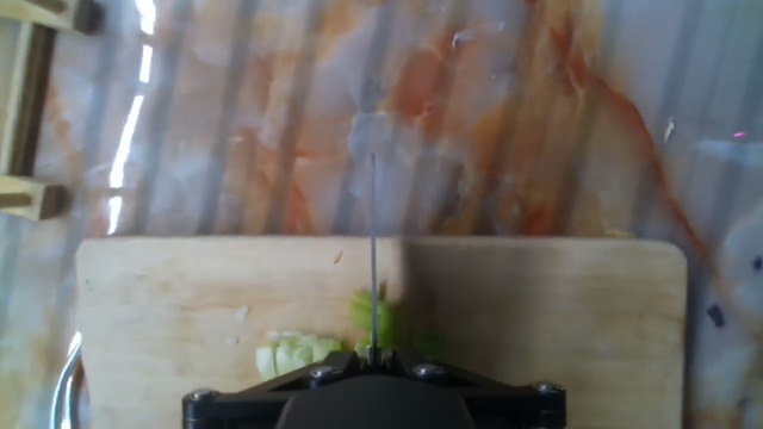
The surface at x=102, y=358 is 1.6 cm above the work surface.
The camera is 30.5 cm above the work surface.
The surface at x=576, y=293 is 1.7 cm above the work surface.
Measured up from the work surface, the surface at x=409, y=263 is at 1.7 cm.
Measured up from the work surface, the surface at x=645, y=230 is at 0.0 cm.
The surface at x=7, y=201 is 2.6 cm above the work surface.
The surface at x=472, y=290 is 1.7 cm above the work surface.
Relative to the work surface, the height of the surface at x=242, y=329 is 1.8 cm.
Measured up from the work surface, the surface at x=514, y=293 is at 1.7 cm.
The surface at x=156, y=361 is 1.7 cm above the work surface.
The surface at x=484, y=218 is 0.0 cm above the work surface.
